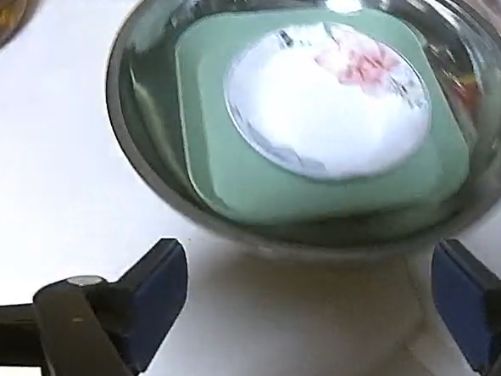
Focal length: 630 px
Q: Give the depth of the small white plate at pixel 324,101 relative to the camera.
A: ~334 millimeters
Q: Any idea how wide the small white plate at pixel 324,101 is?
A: ~103 millimeters
